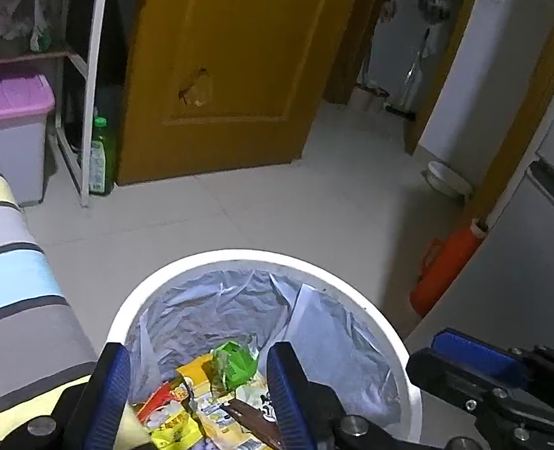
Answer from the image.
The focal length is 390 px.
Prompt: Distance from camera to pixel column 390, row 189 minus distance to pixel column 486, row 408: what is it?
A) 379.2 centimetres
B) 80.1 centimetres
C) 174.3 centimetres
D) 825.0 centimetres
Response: C

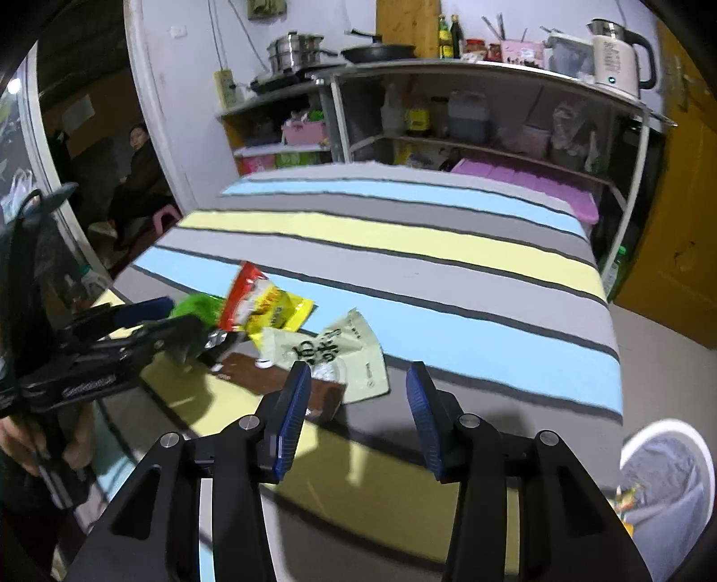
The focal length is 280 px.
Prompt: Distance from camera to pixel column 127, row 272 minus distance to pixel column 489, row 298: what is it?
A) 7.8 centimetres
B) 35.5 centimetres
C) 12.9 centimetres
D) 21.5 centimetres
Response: C

